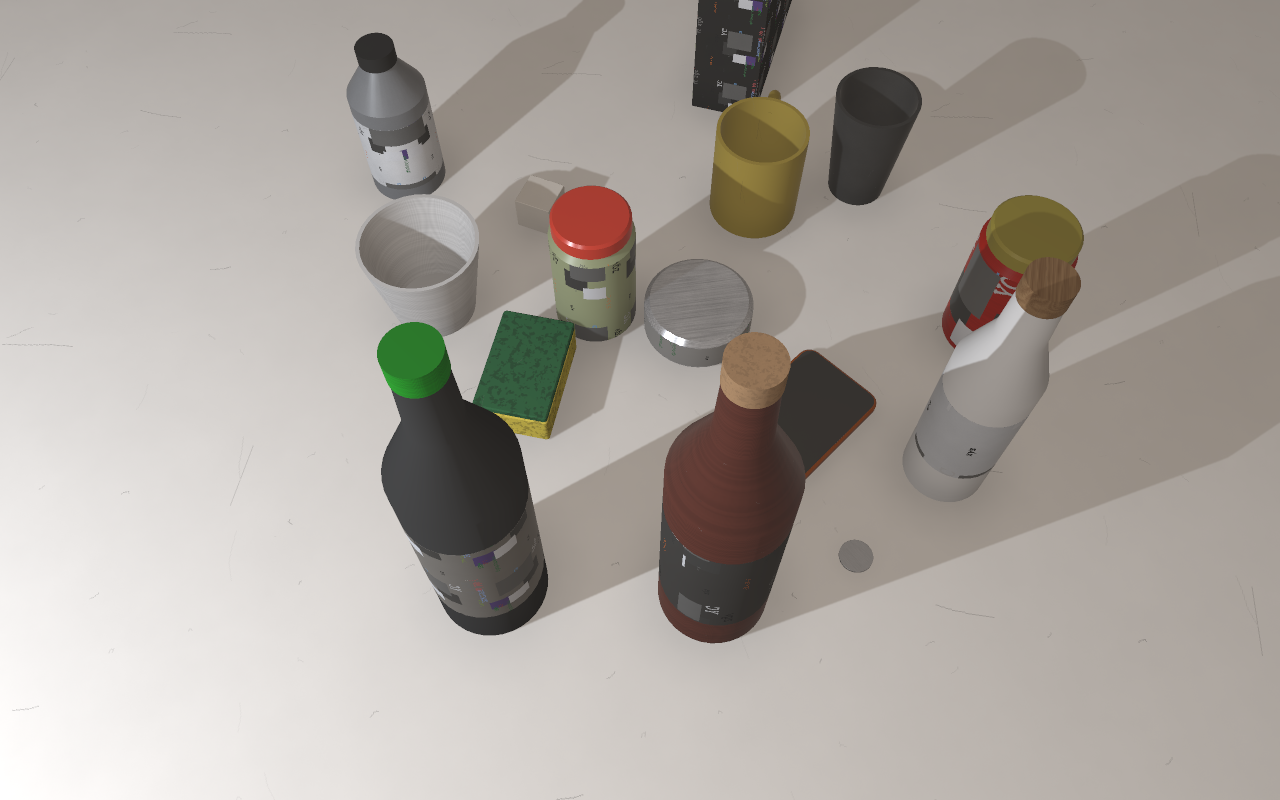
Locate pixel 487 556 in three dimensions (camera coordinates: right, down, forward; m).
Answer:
(-0.086, 0.088, 0.574)

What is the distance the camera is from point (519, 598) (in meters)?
0.654

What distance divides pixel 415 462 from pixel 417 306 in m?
0.276

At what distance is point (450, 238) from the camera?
0.807 meters

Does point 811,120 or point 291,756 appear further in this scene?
point 811,120

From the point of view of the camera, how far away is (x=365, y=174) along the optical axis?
0.898m

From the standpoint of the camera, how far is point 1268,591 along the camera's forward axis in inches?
27.98

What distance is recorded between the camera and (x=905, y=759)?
65.4 centimetres

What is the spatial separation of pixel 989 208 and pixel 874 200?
0.099 m

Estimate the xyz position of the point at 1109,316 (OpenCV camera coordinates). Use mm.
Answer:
(380, -68, 825)

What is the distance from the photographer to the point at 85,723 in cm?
66.4

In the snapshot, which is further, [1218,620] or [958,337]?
[958,337]

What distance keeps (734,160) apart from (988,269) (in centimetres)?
21.0

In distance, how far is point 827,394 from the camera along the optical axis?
0.779m

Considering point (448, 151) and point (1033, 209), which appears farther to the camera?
point (448, 151)

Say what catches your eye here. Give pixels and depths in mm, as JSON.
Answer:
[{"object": "bottle", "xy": [394, 120], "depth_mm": 802}, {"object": "jar", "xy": [1008, 258], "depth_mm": 699}]

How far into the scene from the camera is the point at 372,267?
0.777m

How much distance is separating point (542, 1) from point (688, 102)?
197mm
